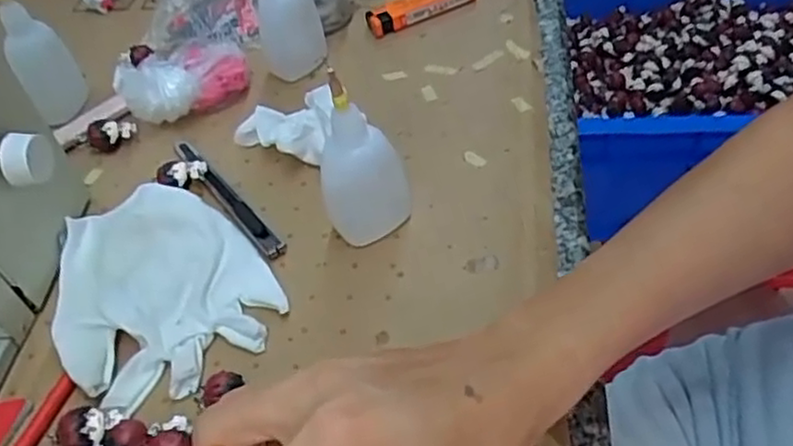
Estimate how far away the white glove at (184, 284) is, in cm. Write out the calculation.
Edge pixels: (60, 363), (253, 245)
Physical size across the line of sight ≈ 11.8 cm
Apparent size = sqrt((253 - 60)^2 + (363 - 245)^2) = 226 px
Focal length ≈ 710 px
Depth = focal length * physical size / apparent size = 710 * 11.8 / 226 = 37.1 cm
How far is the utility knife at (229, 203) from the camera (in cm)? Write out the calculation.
Edge pixels: (175, 144), (281, 255)
Physical size across the line of sight ≈ 8.8 cm
Apparent size = sqrt((281 - 175)^2 + (255 - 144)^2) = 153 px
Depth = focal length * physical size / apparent size = 710 * 8.8 / 153 = 40.8 cm
